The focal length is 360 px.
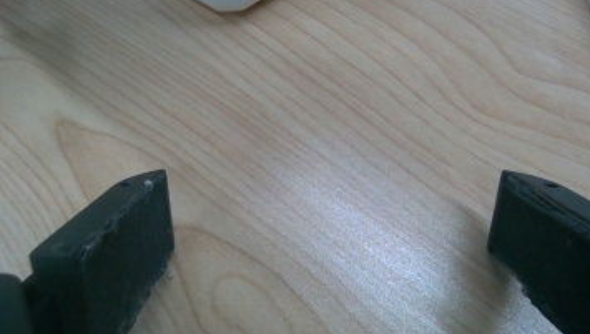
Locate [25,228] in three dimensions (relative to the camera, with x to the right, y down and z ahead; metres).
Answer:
(-0.077, 0.018, 0.104)

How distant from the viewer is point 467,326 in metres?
0.09

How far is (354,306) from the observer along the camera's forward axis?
0.09 m

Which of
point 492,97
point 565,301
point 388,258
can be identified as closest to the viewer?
point 565,301

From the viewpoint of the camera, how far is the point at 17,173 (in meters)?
0.11

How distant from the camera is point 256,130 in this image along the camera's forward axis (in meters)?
0.12

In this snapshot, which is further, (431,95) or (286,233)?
(431,95)

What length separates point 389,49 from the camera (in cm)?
13.4

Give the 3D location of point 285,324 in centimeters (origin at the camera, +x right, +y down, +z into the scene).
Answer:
(-0.2, 4.0, 9.2)

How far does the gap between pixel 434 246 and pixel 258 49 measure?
9.2 centimetres

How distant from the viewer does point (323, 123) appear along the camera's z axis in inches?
4.71

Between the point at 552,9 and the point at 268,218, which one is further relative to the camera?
the point at 552,9

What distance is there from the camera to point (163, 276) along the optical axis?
9.8 cm

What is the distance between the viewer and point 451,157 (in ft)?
0.37

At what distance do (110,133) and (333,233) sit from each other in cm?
7.9

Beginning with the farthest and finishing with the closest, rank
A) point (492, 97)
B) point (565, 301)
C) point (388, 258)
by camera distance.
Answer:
1. point (492, 97)
2. point (388, 258)
3. point (565, 301)

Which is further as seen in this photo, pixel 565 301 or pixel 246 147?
pixel 246 147

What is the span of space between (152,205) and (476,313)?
8.4 centimetres

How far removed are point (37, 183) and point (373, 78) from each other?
0.374 feet

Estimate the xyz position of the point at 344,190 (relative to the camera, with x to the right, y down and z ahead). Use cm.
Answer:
(1.5, 0.7, 10.9)

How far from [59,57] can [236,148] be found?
0.262 feet

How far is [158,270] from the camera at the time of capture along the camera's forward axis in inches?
3.14

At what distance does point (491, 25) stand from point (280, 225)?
0.373 feet
